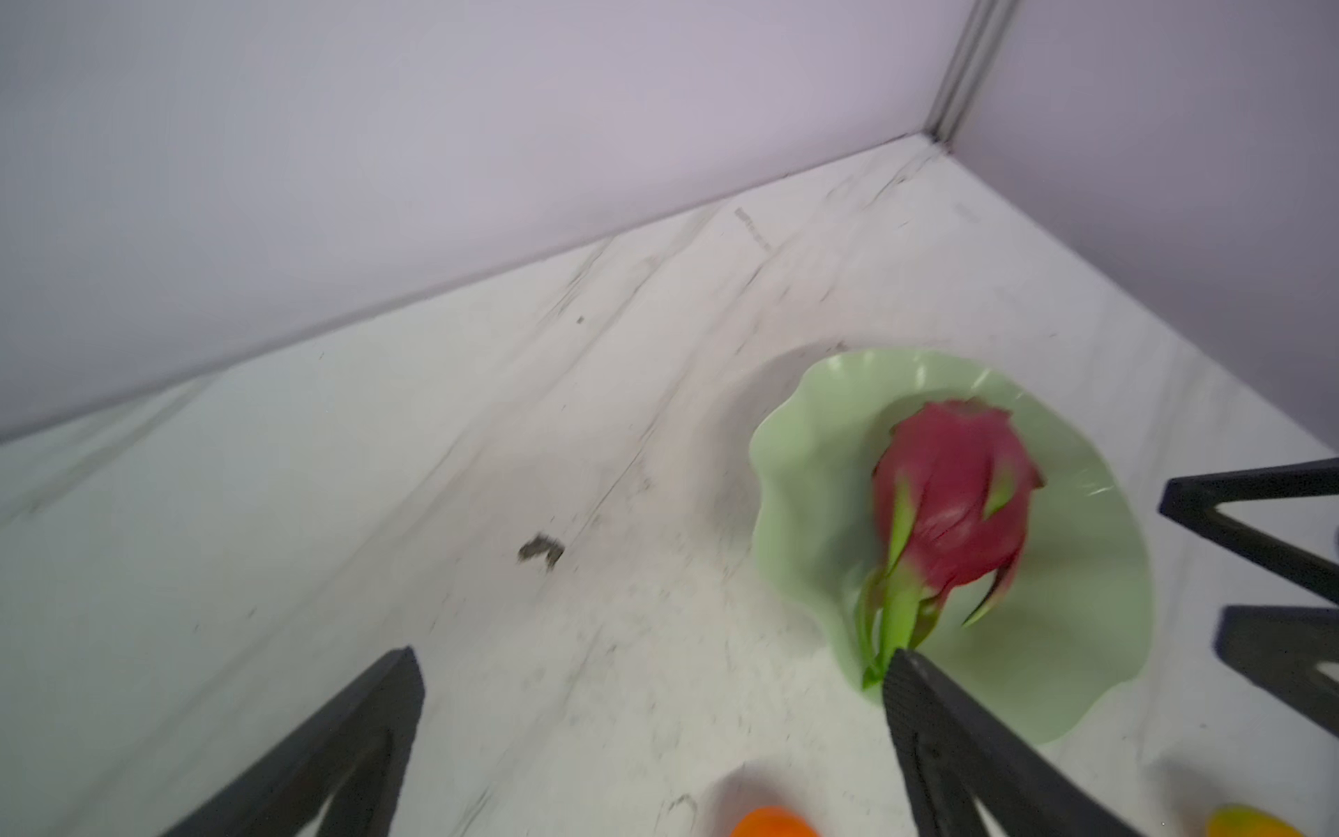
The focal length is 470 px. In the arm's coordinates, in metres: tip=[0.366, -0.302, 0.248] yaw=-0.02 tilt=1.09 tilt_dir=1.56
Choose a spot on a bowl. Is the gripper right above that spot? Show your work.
Bowl: pixel (796, 435)
Spot straight below the gripper: (663, 743)
Gap right in the image ≈ 0.097 m
Gap up in the image ≈ 0.165 m
Image right, in the arm's axes = (cos(yaw), sin(yaw)) = (cos(-0.02), sin(-0.02)) = (1.000, -0.020)
Image up, in the arm's axes = (-sin(yaw), cos(yaw)) = (0.020, 1.000)
Move = gap right × image right + gap up × image up = 0.097 × (1.000, -0.020) + 0.165 × (0.020, 1.000) = (0.100, 0.163) m
Goal = tip + move = (0.366, -0.302) + (0.100, 0.163) = (0.466, -0.139) m
Length of the move = √(0.100² + 0.163²) = 0.191 m
Lined up (within 0.02 m)? 0.191 ≥ 0.02, so no
